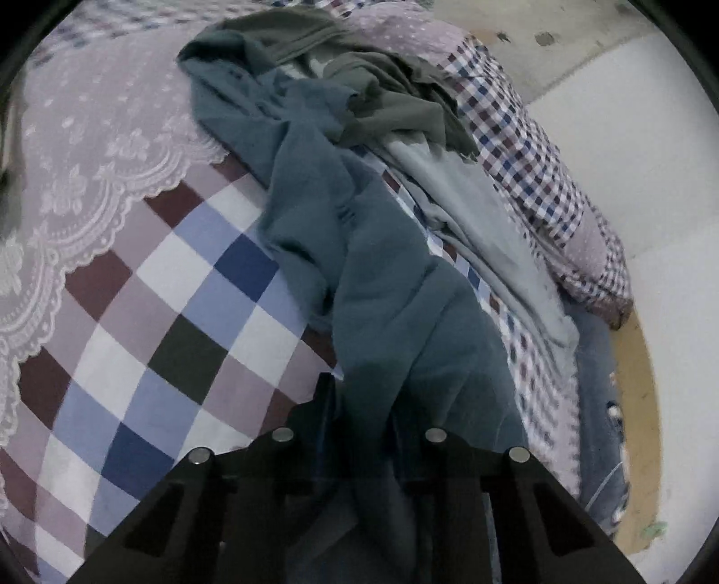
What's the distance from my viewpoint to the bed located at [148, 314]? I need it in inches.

3.2

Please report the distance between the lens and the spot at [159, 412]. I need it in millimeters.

75

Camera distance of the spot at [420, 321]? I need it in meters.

0.108

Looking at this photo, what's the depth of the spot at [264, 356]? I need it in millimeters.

107

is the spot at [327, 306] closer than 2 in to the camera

No.

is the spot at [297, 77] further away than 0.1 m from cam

Yes.

